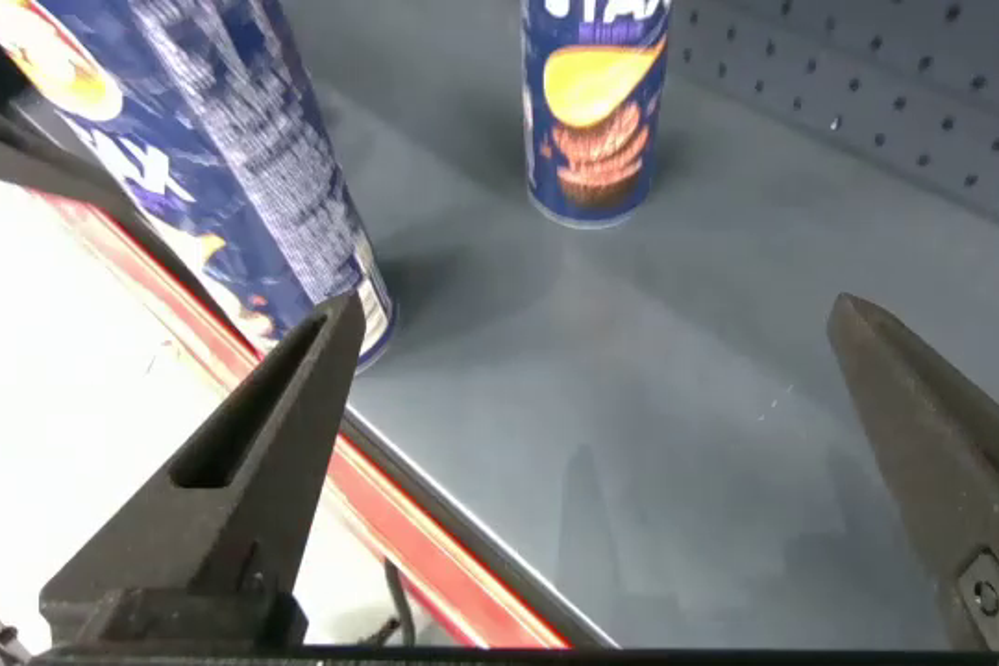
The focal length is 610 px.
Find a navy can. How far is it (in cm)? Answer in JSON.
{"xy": [172, 80], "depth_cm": 13.0}
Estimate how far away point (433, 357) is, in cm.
26.0
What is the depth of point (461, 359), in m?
0.26
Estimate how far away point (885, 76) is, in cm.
29.6
